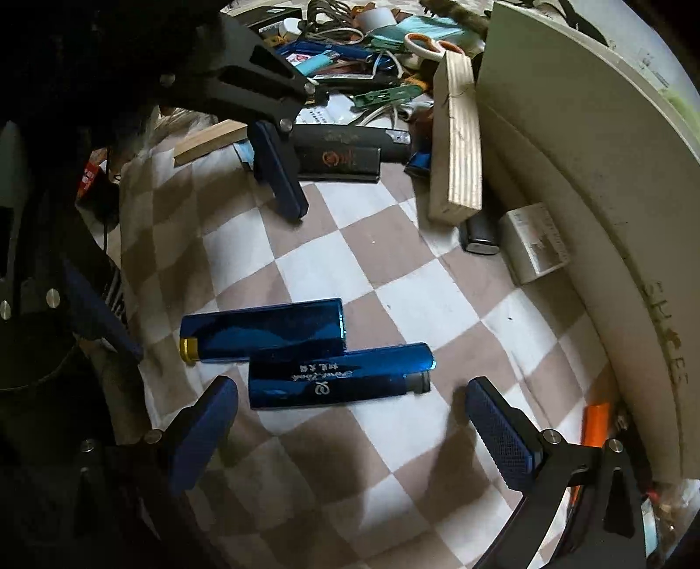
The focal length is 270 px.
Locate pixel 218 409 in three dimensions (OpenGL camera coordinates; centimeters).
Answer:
(-5.0, -4.1, -8.7)

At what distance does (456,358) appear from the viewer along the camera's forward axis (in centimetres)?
11.9

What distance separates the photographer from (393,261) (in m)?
0.130

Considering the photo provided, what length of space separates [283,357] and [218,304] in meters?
0.047

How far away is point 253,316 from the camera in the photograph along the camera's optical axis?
11.6 centimetres

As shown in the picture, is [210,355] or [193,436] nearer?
[193,436]

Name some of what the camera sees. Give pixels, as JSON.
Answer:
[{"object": "beige shoe box", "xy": [568, 175]}, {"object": "small grey box", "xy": [533, 245]}, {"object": "dark lighter", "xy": [481, 230]}, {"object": "plywood block", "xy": [454, 144]}, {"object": "orange lighter", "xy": [595, 424]}]

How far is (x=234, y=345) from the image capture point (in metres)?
0.114

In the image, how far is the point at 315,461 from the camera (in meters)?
0.107

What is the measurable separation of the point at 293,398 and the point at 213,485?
71 millimetres

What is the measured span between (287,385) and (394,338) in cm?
5.2

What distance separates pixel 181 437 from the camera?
62 mm

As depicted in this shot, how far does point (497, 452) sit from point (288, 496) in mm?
94

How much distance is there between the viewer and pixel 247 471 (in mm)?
104

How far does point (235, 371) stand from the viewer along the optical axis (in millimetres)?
117

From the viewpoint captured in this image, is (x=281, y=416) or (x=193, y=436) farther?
(x=281, y=416)

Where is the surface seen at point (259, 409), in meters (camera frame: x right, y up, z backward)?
(-0.043, -0.051, -0.113)

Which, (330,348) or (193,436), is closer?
(193,436)
